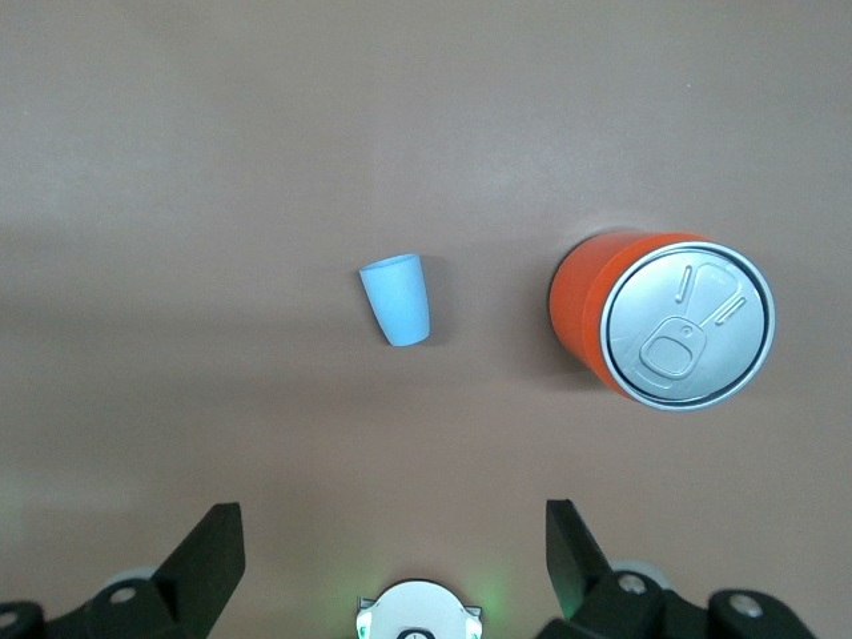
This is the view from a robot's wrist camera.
- the can relative offset (hand frame): Right 0.239 m, up 0.030 m and forward 0.325 m.
